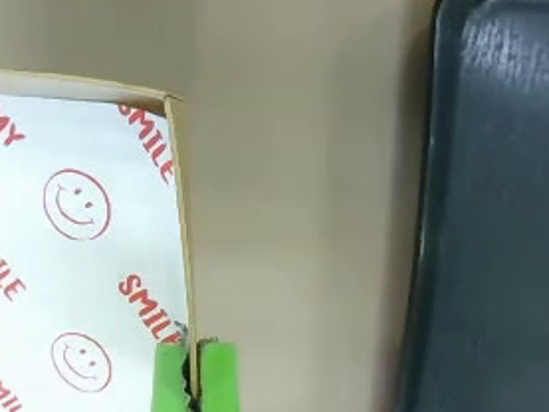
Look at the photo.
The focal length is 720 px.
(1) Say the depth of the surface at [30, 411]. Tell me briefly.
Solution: Maybe 16.5 centimetres.
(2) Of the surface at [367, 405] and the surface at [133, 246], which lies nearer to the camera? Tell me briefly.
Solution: The surface at [133, 246] is nearer.
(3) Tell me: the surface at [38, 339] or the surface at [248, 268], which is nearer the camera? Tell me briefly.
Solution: The surface at [38, 339] is nearer the lens.
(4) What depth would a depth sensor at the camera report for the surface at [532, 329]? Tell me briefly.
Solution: It's 34.5 centimetres away.
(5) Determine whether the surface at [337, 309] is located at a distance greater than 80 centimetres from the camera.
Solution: No.
